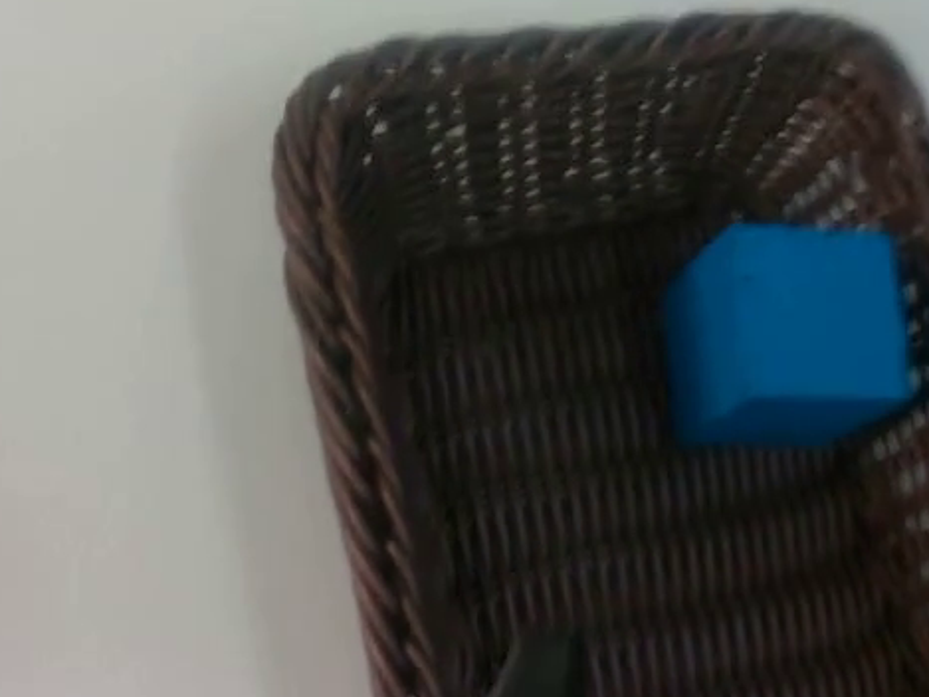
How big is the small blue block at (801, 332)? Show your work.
Actual size ≈ 6.8 cm
Opposite edges: (668, 344), (907, 323)
Apparent size = √((907 − 668)² + (344 − 323)²) = 240 px
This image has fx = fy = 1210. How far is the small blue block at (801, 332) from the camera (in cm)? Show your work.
Distance from the camera = focal length × actual size ÷ apparent size = 1210 × 6.8 ÷ 240 = 34.3 cm
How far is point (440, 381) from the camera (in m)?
0.35
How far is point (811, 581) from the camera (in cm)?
36.4
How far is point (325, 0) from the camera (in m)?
0.40
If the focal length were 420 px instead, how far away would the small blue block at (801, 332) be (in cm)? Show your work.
Distance from the camera = focal length × actual size ÷ apparent size = 420 × 6.8 ÷ 240 = 11.9 cm
